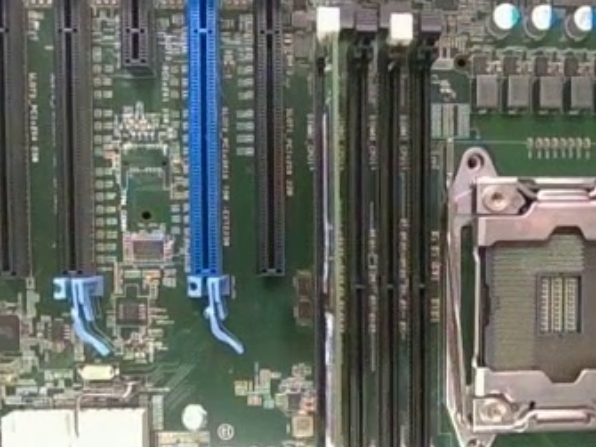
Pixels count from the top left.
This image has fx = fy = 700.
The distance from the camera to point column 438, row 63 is 237 mm.
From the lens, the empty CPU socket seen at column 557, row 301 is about 231 mm away.
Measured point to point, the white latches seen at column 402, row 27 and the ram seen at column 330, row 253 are 73 mm apart.
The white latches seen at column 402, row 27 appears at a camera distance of 217 mm.
